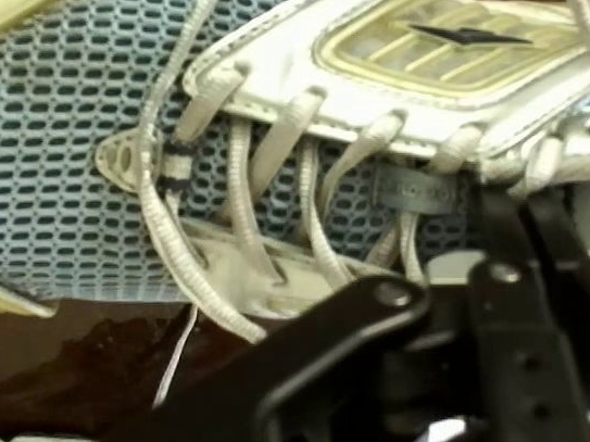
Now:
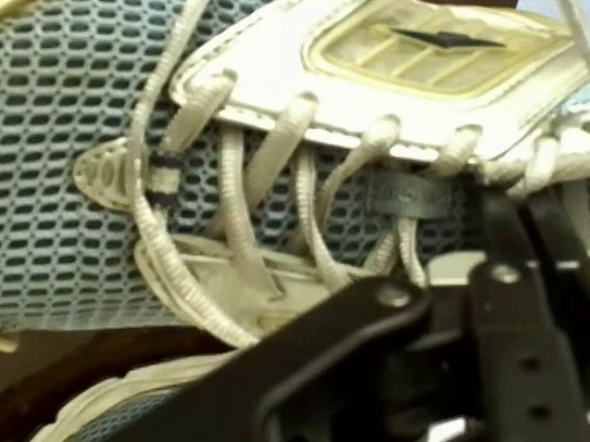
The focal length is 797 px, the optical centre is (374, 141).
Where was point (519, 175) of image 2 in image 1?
moved
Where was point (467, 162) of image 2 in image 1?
moved
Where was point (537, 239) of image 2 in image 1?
on the gripper
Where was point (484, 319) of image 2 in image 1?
on the gripper
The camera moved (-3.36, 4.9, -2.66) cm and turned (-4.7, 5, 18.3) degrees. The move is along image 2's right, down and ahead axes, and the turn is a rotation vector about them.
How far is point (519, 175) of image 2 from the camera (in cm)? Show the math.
In image 1: it moved, so can't triangulate
Depth by eye ≈ 16.7 cm
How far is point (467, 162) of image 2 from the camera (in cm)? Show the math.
In image 1: it moved, so can't triangulate
Depth by eye ≈ 16.7 cm
